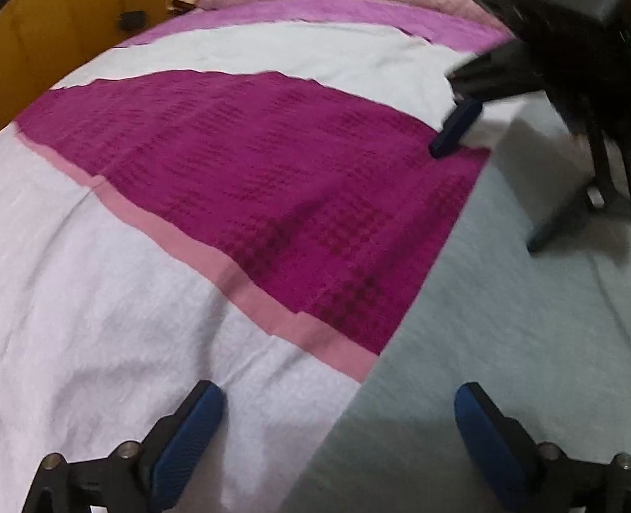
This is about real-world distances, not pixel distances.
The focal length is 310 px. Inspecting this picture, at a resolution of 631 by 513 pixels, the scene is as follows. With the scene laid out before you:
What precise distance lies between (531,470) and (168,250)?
0.17m

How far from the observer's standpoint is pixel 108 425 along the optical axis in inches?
3.62

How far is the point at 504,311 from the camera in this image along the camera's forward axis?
117 millimetres

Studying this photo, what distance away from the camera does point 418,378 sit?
103mm

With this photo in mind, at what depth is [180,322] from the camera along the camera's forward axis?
120 millimetres

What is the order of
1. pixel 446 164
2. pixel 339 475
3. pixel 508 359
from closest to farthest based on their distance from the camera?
1. pixel 339 475
2. pixel 508 359
3. pixel 446 164

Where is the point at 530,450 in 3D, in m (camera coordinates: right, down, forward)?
(0.060, 0.052, 0.057)

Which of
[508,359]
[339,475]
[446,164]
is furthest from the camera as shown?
[446,164]

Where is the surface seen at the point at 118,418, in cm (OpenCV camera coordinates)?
(-8.2, 6.1, 9.4)

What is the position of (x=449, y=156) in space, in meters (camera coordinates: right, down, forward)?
(0.087, -0.069, 0.184)

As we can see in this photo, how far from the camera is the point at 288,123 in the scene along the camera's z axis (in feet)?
0.69

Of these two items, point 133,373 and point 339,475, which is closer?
point 339,475

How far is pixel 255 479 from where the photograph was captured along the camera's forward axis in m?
0.08

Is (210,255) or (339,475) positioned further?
(210,255)

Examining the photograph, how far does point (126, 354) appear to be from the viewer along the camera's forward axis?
111 mm

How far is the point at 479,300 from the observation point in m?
0.12

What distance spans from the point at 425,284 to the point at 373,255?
26mm

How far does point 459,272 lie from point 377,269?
0.125ft

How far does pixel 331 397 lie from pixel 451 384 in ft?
0.15

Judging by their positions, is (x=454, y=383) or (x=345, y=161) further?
(x=345, y=161)

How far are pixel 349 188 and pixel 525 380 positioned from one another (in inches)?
5.01

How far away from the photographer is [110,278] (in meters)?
0.14

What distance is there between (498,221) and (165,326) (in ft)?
0.57
